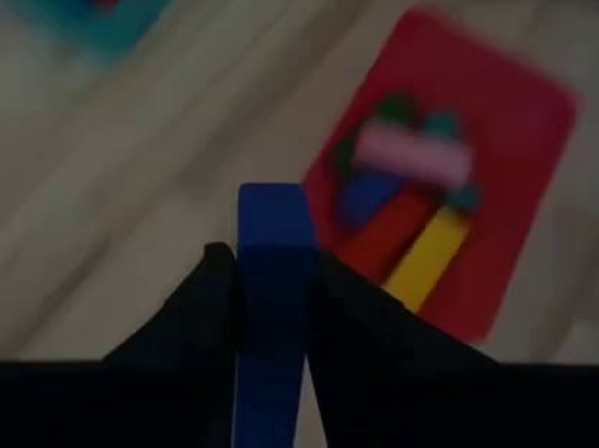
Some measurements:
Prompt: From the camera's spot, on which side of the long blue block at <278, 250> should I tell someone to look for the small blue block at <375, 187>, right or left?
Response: right

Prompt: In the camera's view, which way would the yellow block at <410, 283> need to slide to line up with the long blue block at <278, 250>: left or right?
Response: left

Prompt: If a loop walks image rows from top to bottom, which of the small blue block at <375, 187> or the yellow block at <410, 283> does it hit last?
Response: the yellow block

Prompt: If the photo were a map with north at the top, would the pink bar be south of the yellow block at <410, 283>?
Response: no

